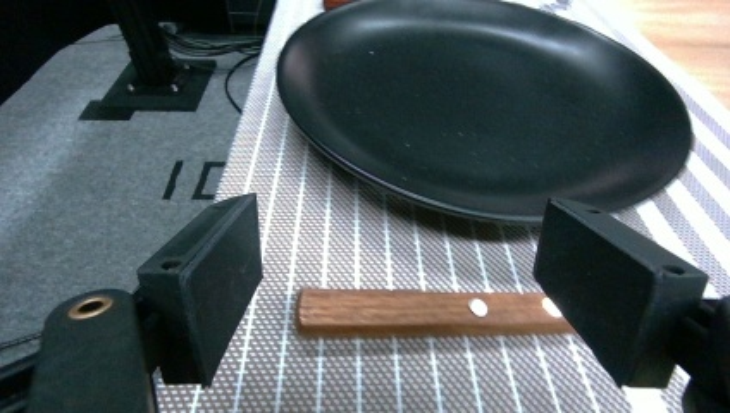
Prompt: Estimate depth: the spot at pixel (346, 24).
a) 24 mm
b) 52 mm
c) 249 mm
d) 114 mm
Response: c) 249 mm

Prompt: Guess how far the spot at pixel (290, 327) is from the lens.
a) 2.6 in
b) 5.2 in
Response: b) 5.2 in

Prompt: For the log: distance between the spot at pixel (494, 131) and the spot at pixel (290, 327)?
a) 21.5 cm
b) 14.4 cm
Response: b) 14.4 cm

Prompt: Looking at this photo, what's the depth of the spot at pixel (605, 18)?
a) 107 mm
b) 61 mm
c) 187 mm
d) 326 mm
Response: d) 326 mm

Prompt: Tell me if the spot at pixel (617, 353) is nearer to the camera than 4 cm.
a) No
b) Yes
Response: a) No

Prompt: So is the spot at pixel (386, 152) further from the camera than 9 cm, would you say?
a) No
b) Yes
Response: b) Yes

